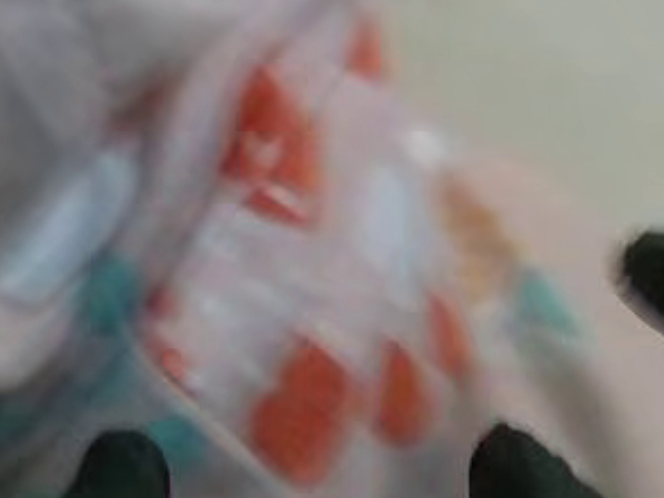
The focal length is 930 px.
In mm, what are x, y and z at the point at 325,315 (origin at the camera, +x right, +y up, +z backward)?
(-2, -13, -177)

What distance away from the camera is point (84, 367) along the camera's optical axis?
0.470 feet

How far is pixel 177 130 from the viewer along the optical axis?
0.446 ft

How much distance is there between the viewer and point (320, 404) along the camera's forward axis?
17.6 centimetres

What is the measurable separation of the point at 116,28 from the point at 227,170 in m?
0.047

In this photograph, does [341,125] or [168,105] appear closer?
[168,105]

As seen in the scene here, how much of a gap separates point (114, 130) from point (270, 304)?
0.053 metres

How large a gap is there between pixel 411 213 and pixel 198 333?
6.5cm

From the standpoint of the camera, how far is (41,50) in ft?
0.346

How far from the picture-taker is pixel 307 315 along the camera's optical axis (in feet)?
0.569

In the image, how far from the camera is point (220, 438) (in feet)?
0.527

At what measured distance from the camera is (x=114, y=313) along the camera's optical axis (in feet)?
0.462

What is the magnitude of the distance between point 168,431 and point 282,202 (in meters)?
0.046

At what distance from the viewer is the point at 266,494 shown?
0.555 ft

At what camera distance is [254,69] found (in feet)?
0.505

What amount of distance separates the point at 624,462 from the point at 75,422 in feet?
0.654

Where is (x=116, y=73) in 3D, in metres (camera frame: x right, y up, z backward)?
(-0.028, 0.022, -0.117)

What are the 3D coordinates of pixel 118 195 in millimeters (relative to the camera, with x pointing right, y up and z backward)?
(-31, 8, -133)

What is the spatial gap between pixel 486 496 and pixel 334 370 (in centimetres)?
8.2
